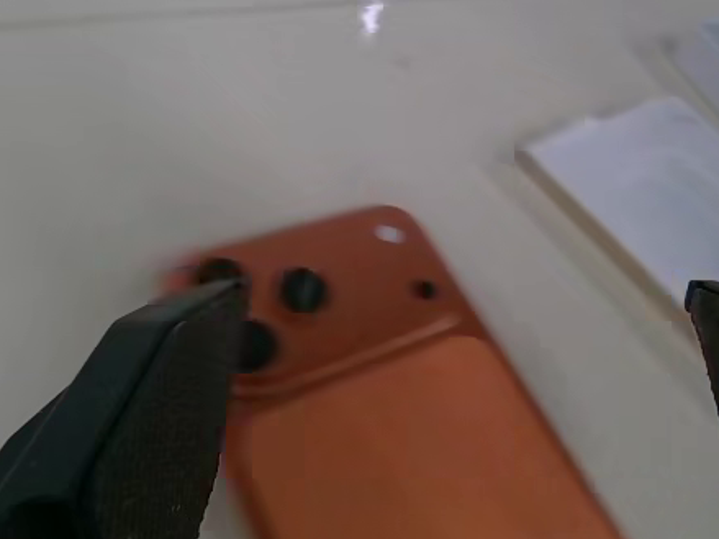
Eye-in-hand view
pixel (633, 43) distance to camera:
11.8 in
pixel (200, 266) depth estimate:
6.8 in
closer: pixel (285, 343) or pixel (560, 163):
Pixel (285, 343)
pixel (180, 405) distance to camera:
3.1 in
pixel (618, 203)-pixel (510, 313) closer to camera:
Pixel (510, 313)
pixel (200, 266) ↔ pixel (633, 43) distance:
9.5 in
